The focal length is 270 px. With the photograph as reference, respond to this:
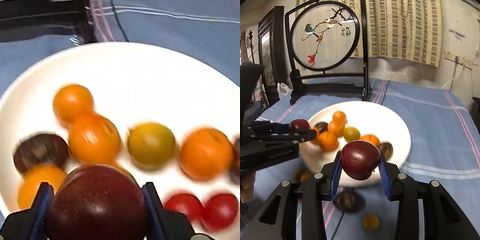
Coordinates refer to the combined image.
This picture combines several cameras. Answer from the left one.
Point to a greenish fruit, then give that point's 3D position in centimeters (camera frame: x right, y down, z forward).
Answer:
[151,144], at (2.3, 1.9, 20.2)

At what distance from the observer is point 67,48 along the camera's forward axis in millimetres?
336

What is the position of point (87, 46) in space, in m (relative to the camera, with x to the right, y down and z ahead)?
(-0.034, -0.078, 0.279)

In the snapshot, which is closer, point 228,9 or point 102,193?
point 102,193

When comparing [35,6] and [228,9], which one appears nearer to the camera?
[35,6]

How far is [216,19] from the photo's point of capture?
0.451 metres

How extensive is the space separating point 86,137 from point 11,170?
61mm

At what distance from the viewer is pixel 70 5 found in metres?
0.317

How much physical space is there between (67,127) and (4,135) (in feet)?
0.175

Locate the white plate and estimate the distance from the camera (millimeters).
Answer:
(144,67), 292 millimeters

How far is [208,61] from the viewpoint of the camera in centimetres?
35.1

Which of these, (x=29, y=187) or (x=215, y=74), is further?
(x=215, y=74)

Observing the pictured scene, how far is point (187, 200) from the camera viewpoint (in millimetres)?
175

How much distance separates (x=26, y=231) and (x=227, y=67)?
34.2 centimetres

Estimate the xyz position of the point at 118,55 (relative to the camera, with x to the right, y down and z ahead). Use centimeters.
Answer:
(-0.1, -6.9, 28.8)

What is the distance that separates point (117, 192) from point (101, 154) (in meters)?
0.103

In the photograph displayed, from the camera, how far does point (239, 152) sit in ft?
0.663

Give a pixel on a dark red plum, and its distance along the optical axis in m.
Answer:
(98,215), 0.088 m

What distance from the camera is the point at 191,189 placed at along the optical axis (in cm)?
21.3

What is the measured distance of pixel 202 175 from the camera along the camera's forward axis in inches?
8.08
